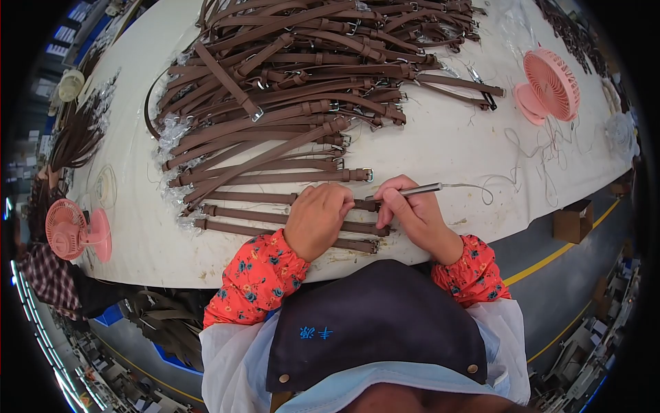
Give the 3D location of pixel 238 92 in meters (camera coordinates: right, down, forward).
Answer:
(-0.131, -0.174, 0.261)

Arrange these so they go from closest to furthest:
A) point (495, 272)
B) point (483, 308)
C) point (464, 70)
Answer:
point (483, 308), point (495, 272), point (464, 70)

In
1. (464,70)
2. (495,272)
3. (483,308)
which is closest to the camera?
(483,308)

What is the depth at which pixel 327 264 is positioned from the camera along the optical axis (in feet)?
1.110

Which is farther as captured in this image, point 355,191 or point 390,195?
point 355,191

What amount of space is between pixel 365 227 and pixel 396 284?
105 millimetres

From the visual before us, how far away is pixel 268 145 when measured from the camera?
333 mm

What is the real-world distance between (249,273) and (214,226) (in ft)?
0.443

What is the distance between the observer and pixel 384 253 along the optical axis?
331 millimetres

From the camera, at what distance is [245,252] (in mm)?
294

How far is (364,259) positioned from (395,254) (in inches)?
2.10

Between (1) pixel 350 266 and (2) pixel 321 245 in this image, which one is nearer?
(2) pixel 321 245

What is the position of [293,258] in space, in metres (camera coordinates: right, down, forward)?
(-0.043, 0.066, 0.276)

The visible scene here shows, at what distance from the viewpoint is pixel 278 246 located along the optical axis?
0.286 metres

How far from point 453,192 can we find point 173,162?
51.6cm

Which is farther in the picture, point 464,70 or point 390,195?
point 464,70

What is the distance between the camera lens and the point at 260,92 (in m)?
0.295

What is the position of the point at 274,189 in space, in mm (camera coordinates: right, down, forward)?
(-84, -33, 340)

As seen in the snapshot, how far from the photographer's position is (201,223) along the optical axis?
1.135ft

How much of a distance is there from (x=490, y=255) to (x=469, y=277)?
0.055 metres

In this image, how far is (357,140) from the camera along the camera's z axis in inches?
12.67

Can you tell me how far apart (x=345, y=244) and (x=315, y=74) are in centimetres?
27.6

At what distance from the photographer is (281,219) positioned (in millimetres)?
346
